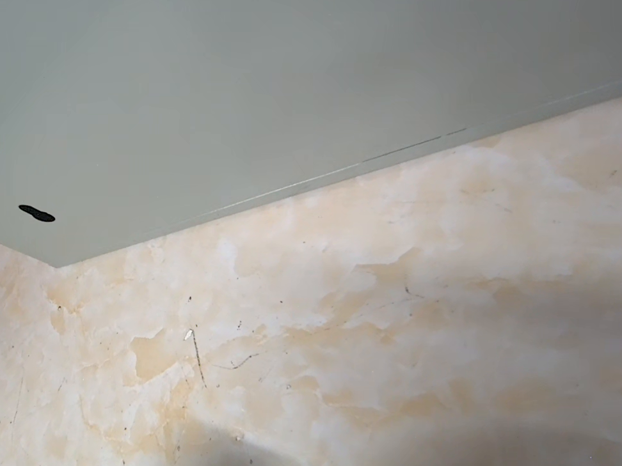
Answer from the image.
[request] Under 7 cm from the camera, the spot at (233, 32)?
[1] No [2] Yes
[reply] 1
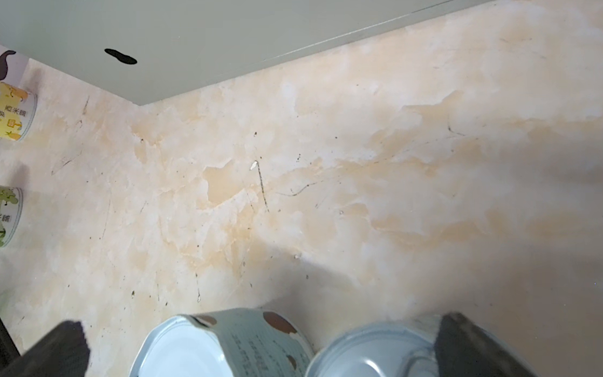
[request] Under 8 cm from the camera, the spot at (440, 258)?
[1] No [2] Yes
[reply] 1
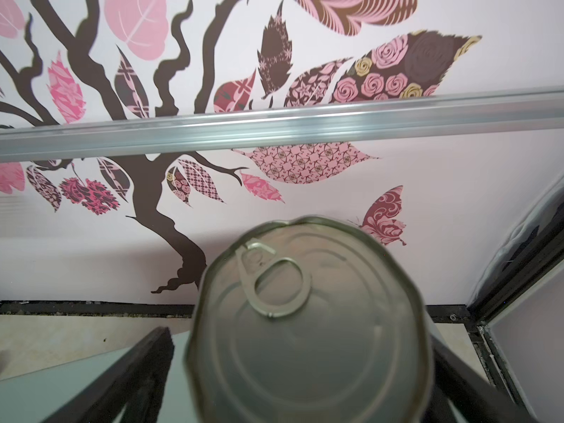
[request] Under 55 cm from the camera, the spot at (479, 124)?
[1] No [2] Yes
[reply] 2
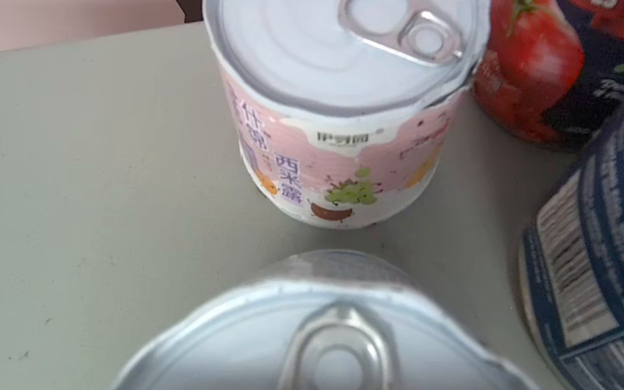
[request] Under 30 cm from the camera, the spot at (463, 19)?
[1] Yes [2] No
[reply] 1
